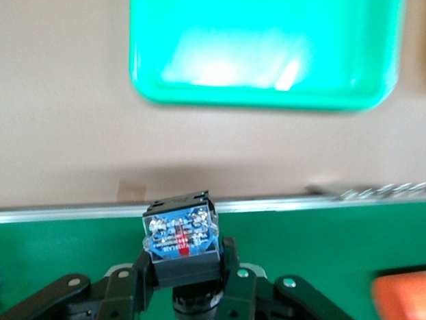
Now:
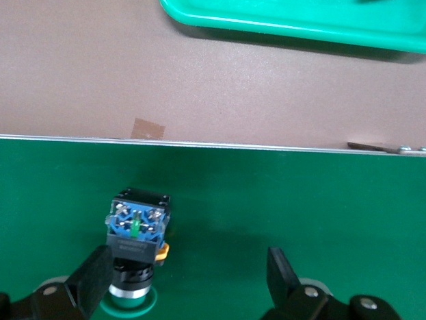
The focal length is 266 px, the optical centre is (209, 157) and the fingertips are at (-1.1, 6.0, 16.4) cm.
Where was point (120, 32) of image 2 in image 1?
[101, 107]
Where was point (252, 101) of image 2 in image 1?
[220, 158]
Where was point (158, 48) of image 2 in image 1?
[134, 120]
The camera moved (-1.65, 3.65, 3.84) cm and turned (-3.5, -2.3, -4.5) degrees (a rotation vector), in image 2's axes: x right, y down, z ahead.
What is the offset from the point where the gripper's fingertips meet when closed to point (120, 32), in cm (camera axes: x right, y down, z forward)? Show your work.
Same point in image 1: (101, 107)
Lens distortion: small
Without the rotation = (101, 107) rotated by (3.5, 2.3, 4.5) degrees = (117, 83)
Shift in y = 83 - 32 = 51 px
Pixels from centre = 83 - 157 = -74 px
Depth = (focal length * move down - pixels from centre * move ahead) / shift = (266 * 3.65 - (-74) * 3.84) / 51 = (970.9 - (-284.16)) / 51 = 1255.06 / 51 = 24.6 cm
Right of the camera ≈ -8.4 cm
Down from the camera ≈ -11.7 cm
Offset = (right, down, depth) - fingertips = (-8.4, -11.7, 24.6) - (-1.1, 6.0, 16.4) = (-7.3, -17.7, 8.2) cm
If I closed now, would that point be between the fingertips? no
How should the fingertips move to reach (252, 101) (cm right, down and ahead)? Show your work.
Same point in image 1: (220, 158)
Lens distortion: small
Without the rotation = (220, 158) rotated by (3.5, 2.3, 4.5) degrees = (231, 143)
Shift in y = 143 - 101 = 42 px
Pixels from centre = 143 - 157 = -14 px
Depth = (focal length * move down - pixels from centre * move ahead) / shift = (266 * 3.65 - (-14) * 3.84) / 42 = (970.9 - (-53.76)) / 42 = 1024.66 / 42 = 24.4 cm
Right of the camera = (x - centre x) * depth / focal length = (252 - 209) * 24.4 / 266 = 3.9 cm
Down from the camera = (y - centre y) * depth / focal length = (101 - 157) * 24.4 / 266 = -5.1 cm
Offset = (right, down, depth) - fingertips = (3.9, -5.1, 24.4) - (-1.1, 6.0, 16.4) = (5.0, -11.1, 8.0) cm
If I closed now, would that point be between the fingertips? no
